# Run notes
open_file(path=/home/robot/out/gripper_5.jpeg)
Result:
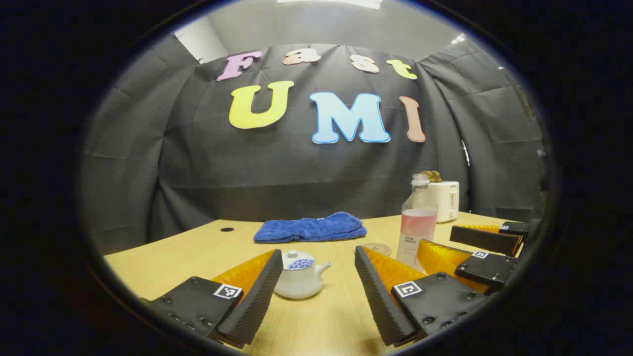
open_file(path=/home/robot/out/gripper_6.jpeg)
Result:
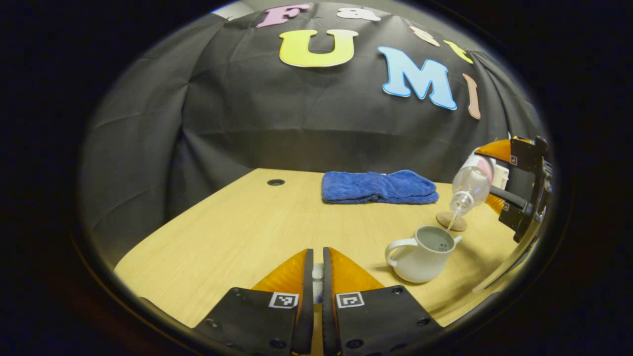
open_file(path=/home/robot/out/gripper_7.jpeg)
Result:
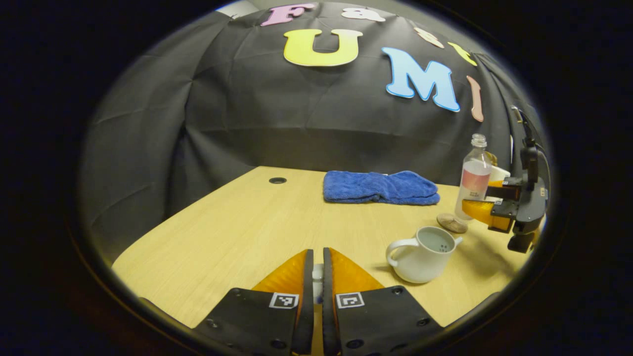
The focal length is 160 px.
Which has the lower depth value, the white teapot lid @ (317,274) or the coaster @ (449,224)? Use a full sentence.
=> From the camera's viewpoint, the closer of the white teapot lid @ (317,274) and the coaster @ (449,224) is the white teapot lid.
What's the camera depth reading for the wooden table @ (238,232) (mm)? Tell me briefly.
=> The wooden table @ (238,232) is at a depth of 251 mm.
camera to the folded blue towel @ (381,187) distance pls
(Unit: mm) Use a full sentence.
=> In camera coordinates, the folded blue towel @ (381,187) has a depth of 421 mm.
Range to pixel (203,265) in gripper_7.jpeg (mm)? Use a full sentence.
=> Seen from the camera, pixel (203,265) in gripper_7.jpeg lies at a depth of 158 mm.
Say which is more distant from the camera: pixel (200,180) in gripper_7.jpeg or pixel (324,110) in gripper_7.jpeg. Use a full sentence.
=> Between pixel (200,180) in gripper_7.jpeg and pixel (324,110) in gripper_7.jpeg, the greater distance from the camera belongs to pixel (200,180) in gripper_7.jpeg.
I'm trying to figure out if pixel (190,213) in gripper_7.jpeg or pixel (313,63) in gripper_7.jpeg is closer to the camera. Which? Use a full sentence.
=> Measured from the camera, the closer of pixel (190,213) in gripper_7.jpeg and pixel (313,63) in gripper_7.jpeg is pixel (190,213) in gripper_7.jpeg.
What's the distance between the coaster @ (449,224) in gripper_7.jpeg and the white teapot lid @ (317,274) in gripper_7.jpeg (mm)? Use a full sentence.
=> From the coaster @ (449,224) in gripper_7.jpeg to the white teapot lid @ (317,274) in gripper_7.jpeg it is 372 mm.
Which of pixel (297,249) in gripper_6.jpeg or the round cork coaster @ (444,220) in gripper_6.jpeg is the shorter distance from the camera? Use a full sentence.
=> Checking pixel (297,249) in gripper_6.jpeg against the round cork coaster @ (444,220) in gripper_6.jpeg, the one with less depth is pixel (297,249) in gripper_6.jpeg.
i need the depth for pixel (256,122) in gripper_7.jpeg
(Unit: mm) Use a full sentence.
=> The z-distance from the camera to pixel (256,122) in gripper_7.jpeg is 563 mm.
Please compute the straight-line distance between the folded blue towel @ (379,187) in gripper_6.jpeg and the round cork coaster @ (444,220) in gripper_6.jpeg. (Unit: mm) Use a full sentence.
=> The folded blue towel @ (379,187) in gripper_6.jpeg and the round cork coaster @ (444,220) in gripper_6.jpeg are 212 mm apart.
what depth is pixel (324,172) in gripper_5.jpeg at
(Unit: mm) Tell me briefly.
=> The scene depth at pixel (324,172) in gripper_5.jpeg is 692 mm.
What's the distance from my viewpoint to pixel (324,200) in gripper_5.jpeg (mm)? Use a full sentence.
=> The z-distance from the camera to pixel (324,200) in gripper_5.jpeg is 692 mm.
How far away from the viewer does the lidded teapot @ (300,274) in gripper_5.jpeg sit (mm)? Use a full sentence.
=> The scene depth at the lidded teapot @ (300,274) in gripper_5.jpeg is 181 mm.
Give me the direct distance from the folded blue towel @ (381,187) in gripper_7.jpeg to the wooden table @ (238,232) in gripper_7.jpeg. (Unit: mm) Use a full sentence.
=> Going straight from the folded blue towel @ (381,187) in gripper_7.jpeg to the wooden table @ (238,232) in gripper_7.jpeg covers 378 mm.
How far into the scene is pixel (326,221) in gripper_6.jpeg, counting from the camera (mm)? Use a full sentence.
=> Looking through the camera, pixel (326,221) in gripper_6.jpeg is about 314 mm away.
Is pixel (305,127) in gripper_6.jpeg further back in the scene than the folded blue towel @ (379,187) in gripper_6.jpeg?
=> Yep
